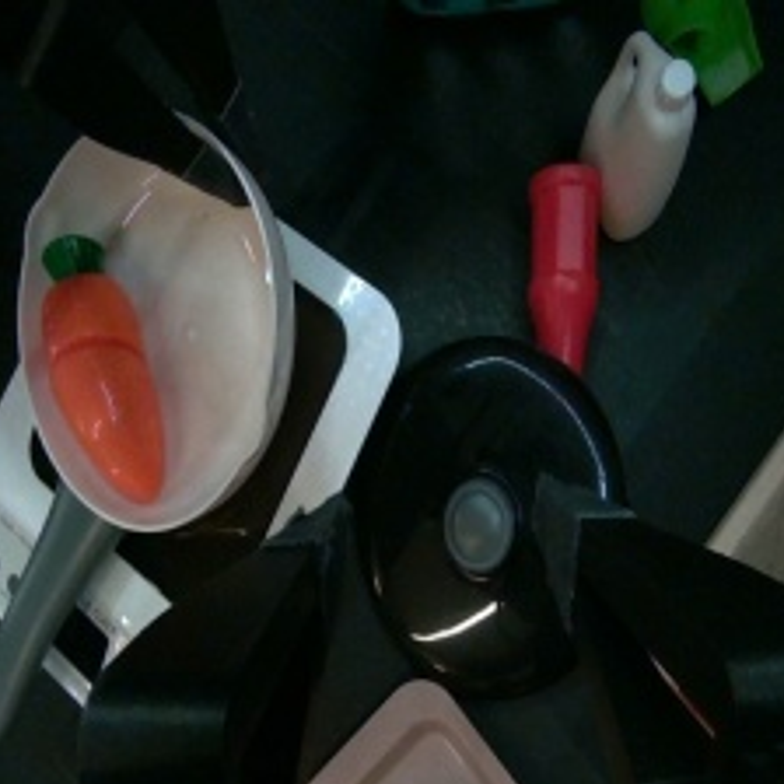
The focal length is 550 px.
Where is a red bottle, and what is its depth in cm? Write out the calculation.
Location: (568, 257)
Endpoints: (530, 267), (596, 267)
Size in pixels = 596 - 530 = 66 px
Physical size ≈ 2.8 cm
Distance = focal length · physical size / size in pixels = 550 · 2.8 / 66 = 23.3 cm
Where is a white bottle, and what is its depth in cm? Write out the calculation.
Location: (649, 145)
Endpoints: (590, 123), (683, 154)
Size in pixels = √((683 - 590)² + (154 - 123)²) = 98 px
Physical size ≈ 4.0 cm
Distance = focal length · physical size / size in pixels = 550 · 4.0 / 98 = 22.4 cm
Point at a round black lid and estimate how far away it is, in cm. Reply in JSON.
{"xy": [484, 530], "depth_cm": 21.3}
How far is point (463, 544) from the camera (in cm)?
21.4
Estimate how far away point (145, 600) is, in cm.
23.5
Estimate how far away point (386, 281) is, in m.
0.271
